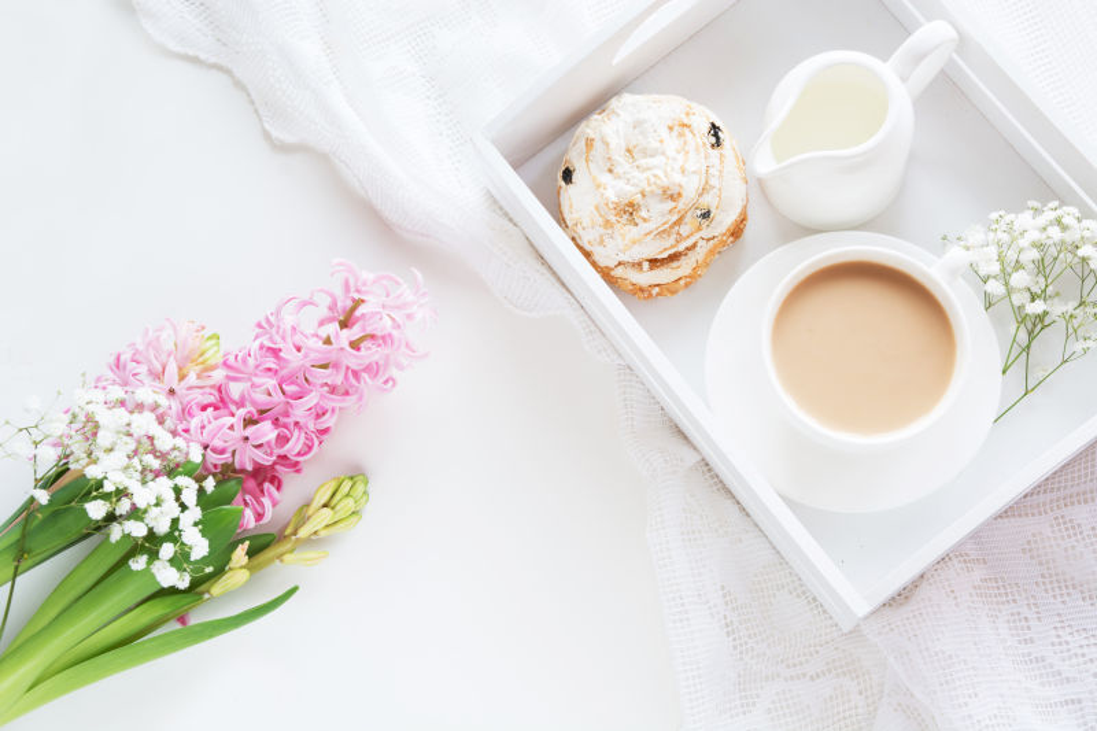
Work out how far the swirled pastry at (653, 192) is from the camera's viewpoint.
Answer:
29.3 inches
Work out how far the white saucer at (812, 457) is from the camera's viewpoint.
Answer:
29.0 inches
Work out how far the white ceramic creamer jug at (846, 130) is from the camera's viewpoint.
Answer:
29.6 inches
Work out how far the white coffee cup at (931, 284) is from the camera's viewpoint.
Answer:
28.2 inches
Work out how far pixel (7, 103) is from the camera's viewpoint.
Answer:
32.5 inches
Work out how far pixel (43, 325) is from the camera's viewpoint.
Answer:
31.9 inches
